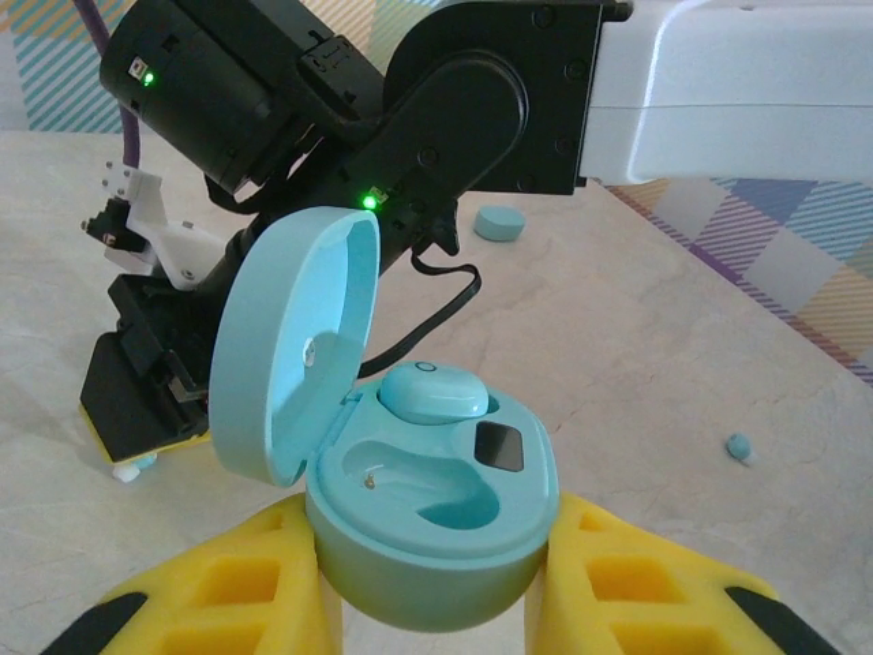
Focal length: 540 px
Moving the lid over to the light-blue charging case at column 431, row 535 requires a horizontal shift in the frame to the right.
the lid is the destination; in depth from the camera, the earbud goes closer
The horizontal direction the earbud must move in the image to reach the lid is left.
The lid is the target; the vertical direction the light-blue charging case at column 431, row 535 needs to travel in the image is up.
